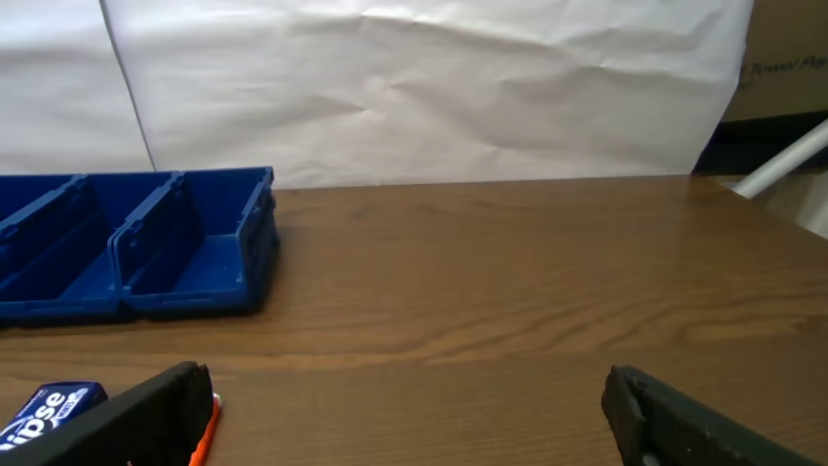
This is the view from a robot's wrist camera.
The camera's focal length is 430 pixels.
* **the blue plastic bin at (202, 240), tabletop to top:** 83 mm.
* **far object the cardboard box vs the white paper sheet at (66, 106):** The cardboard box.
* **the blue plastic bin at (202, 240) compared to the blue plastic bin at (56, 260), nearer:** The blue plastic bin at (56, 260).
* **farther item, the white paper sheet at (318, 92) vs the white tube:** The white tube.
